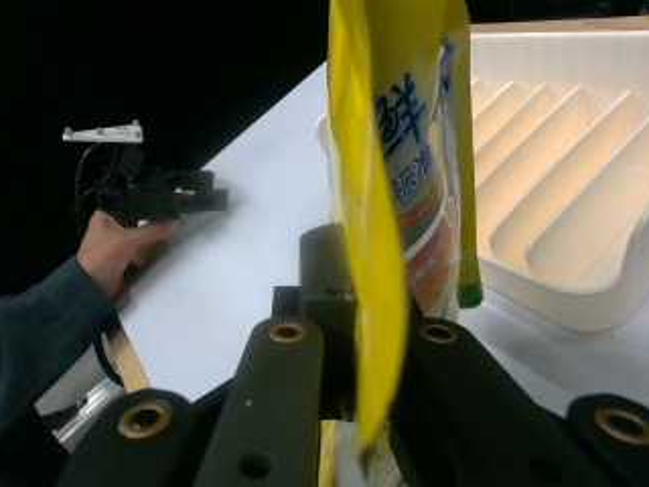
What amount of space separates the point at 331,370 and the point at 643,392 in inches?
8.27

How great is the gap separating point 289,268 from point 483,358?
32.9 cm

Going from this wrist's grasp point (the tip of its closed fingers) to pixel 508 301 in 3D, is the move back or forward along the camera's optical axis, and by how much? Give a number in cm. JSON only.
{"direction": "forward", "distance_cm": 16.9}

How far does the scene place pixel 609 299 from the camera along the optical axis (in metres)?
0.214

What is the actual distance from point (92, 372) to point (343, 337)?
1.567m

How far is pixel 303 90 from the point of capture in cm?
64.0

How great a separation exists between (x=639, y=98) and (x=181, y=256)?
419mm

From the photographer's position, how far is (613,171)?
243 millimetres

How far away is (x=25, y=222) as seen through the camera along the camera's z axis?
86.7 cm

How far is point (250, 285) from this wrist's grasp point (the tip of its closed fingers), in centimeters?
29.7

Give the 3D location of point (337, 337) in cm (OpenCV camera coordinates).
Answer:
(0.2, 1.7, 8.1)

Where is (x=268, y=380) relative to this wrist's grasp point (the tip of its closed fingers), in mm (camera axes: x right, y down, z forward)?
(-9, 13, -50)

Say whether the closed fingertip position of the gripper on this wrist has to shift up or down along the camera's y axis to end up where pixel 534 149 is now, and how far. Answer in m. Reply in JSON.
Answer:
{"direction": "up", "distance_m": 0.065}

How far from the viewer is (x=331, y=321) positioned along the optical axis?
8.1cm

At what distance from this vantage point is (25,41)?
2.506 ft

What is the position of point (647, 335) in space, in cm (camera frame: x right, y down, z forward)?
(16.5, 4.7, 23.6)

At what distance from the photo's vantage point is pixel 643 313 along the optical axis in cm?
24.3

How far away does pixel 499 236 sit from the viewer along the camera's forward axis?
0.245m

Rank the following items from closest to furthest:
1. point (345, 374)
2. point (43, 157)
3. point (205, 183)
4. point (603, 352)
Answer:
point (345, 374) → point (603, 352) → point (205, 183) → point (43, 157)

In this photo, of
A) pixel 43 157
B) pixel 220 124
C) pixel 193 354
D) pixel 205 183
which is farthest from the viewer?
pixel 220 124

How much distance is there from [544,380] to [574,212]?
0.296 ft

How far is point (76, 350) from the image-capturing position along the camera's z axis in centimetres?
43.0

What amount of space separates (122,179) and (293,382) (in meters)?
0.440

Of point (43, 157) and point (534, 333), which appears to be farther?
point (43, 157)

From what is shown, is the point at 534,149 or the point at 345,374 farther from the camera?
the point at 534,149

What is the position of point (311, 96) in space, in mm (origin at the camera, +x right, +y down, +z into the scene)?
(-19, -206, 618)
